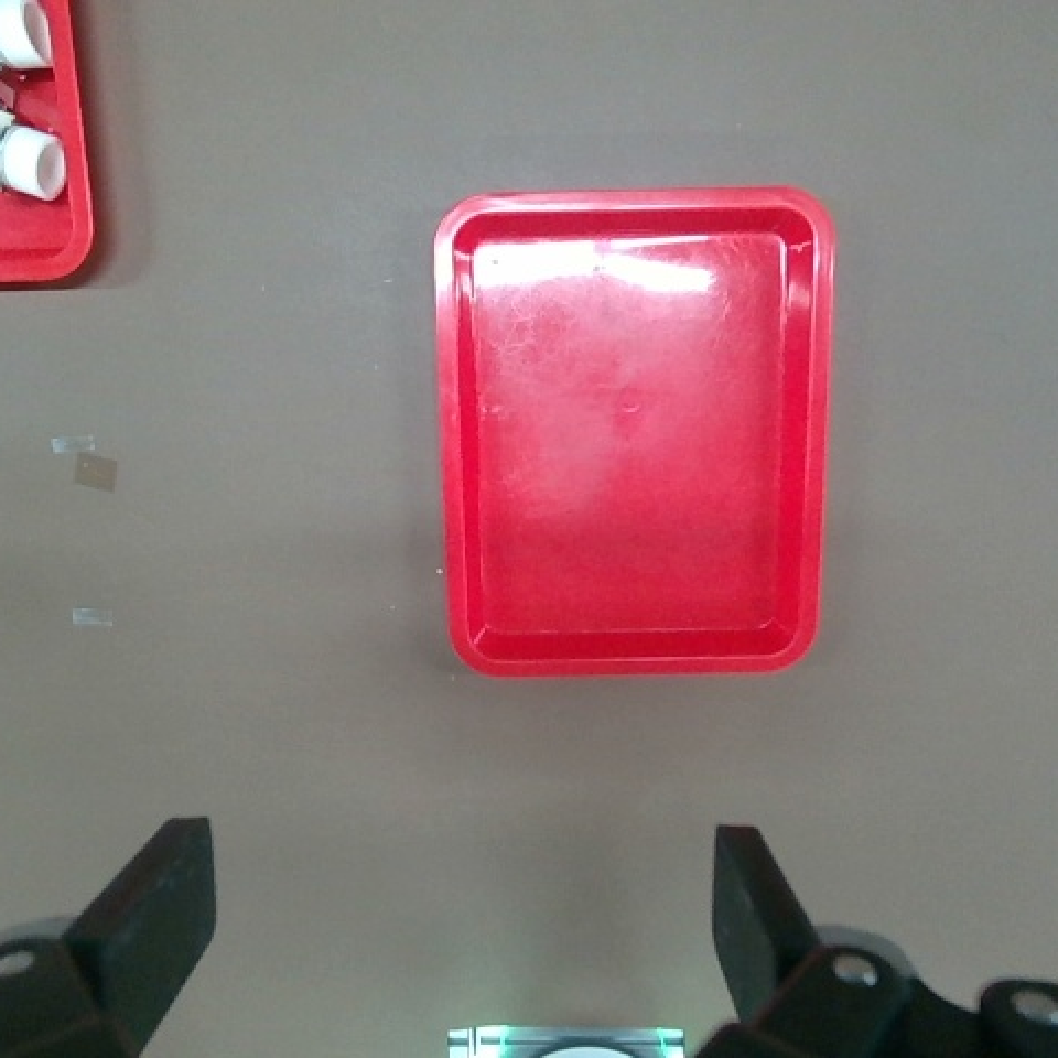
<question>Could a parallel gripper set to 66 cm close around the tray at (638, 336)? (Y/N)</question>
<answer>Y</answer>
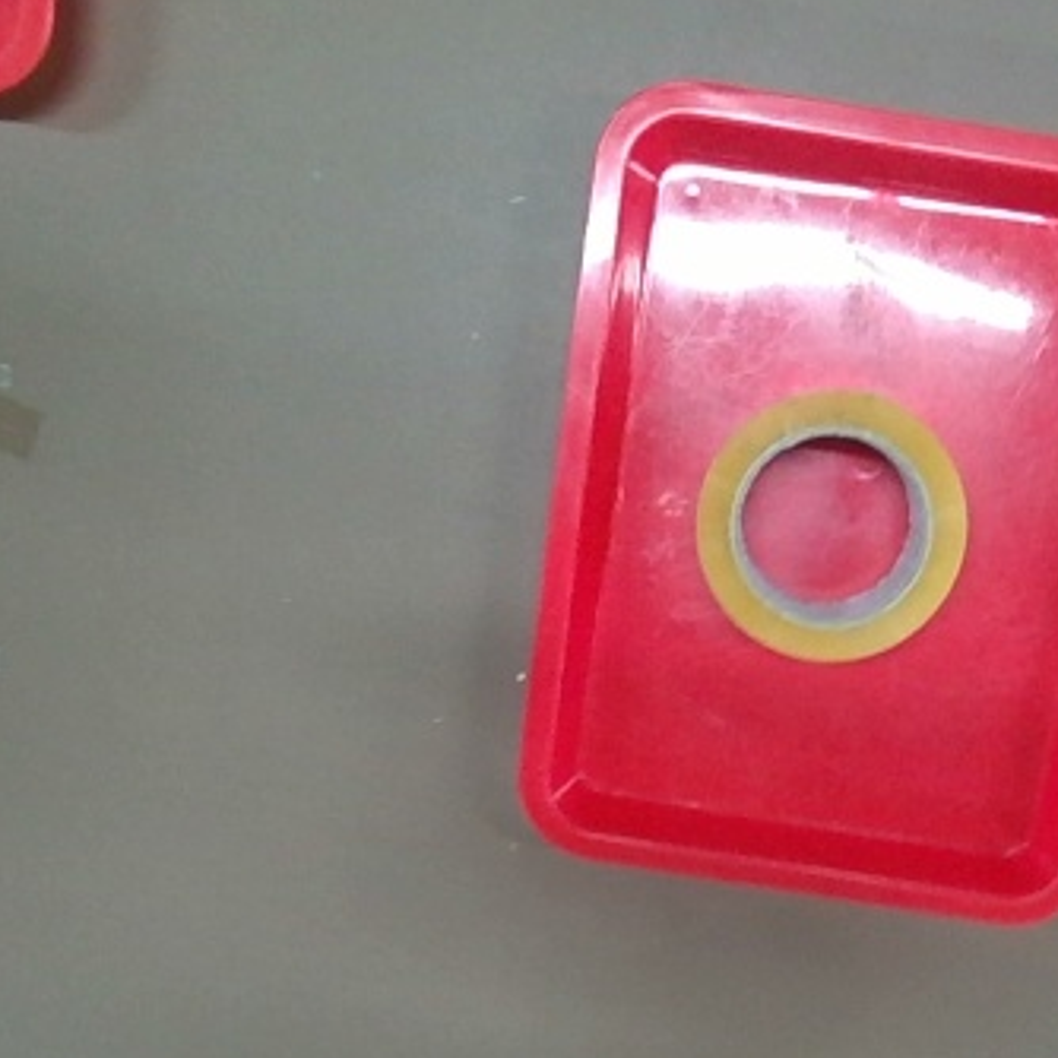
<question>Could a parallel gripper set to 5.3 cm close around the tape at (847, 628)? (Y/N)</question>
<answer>N</answer>
